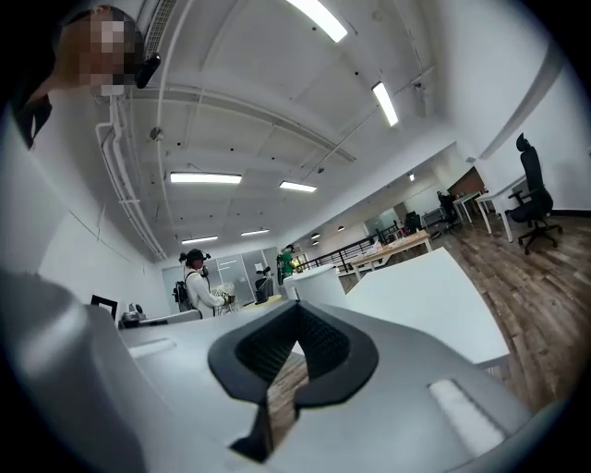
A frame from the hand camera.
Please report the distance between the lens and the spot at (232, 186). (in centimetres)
358
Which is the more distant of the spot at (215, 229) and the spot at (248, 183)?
spot at (215, 229)
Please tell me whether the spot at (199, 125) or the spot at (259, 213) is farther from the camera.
spot at (259, 213)
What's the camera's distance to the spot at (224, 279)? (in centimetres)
523
